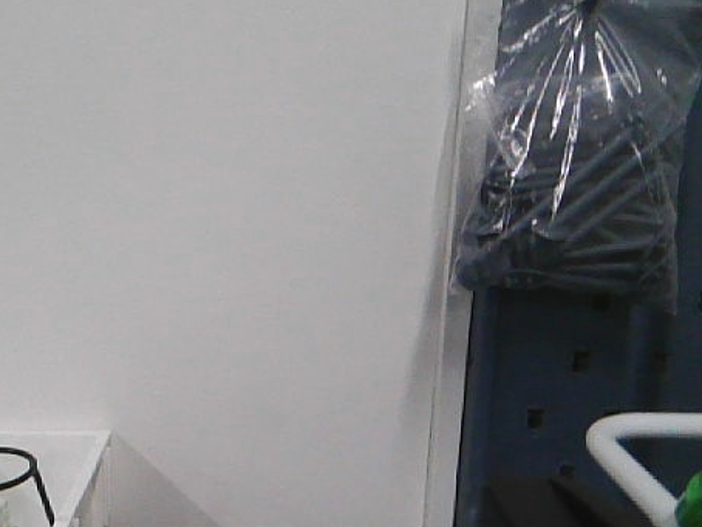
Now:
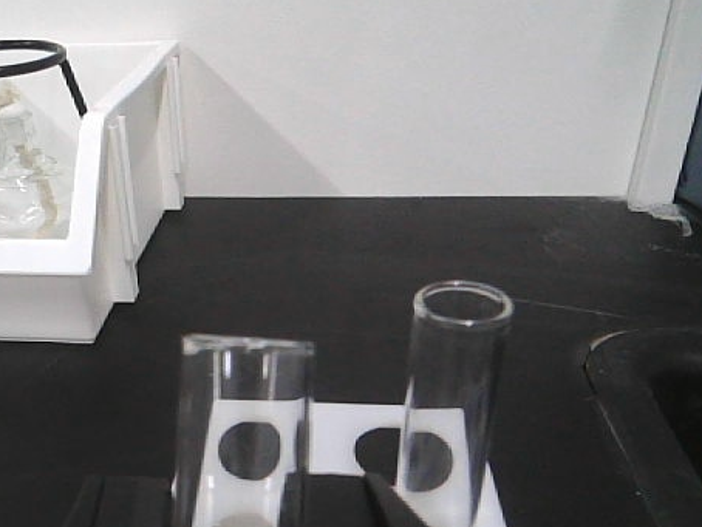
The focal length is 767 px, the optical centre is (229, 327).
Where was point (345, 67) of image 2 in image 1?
[226, 449]
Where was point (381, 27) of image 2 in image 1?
[249, 426]
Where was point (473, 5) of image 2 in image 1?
[308, 416]
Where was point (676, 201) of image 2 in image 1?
out of view
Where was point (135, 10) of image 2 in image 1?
[80, 410]
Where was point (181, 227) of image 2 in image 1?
out of view
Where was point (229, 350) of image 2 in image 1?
out of view
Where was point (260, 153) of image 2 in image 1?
[167, 504]
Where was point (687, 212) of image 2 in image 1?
out of view
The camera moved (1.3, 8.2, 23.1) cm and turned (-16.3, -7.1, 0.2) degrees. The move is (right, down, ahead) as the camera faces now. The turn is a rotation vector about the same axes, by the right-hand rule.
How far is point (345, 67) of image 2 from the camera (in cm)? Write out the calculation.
Same point in image 1: (226, 449)
Lens distortion: small
Without the rotation = (226, 449) rotated by (16.3, 7.1, -0.2) degrees = (322, 229)
Parallax in y = 229 - 67 = 162 px
Pixels from centre = 229 - 327 = -98 px
Depth = (focal length * move down - pixels from centre * move ahead) / parallax = (767 * 8.2 - (-98) * 23.1) / 162 = (6289.4 - (-2263.8)) / 162 = 8553.2 / 162 = 52.8 cm
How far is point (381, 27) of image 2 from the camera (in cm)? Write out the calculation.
Same point in image 1: (249, 426)
Lens distortion: small
Without the rotation = (249, 426) rotated by (16.3, 7.1, -0.2) degrees = (346, 206)
Parallax in y = 206 - 27 = 179 px
Pixels from centre = 206 - 327 = -121 px
Depth = (focal length * move down - pixels from centre * move ahead) / parallax = (767 * 8.2 - (-121) * 23.1) / 179 = (6289.4 - (-2795.1)) / 179 = 9084.5 / 179 = 50.8 cm
